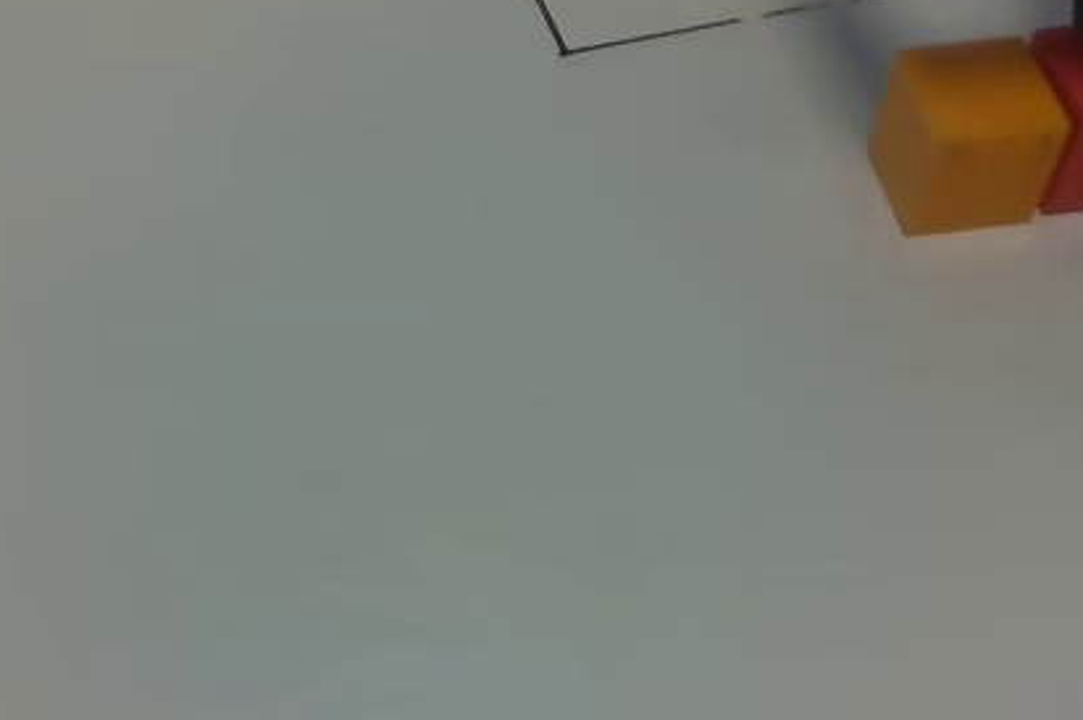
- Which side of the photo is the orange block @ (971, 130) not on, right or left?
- Left
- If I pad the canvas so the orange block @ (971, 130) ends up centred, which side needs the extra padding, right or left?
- Right
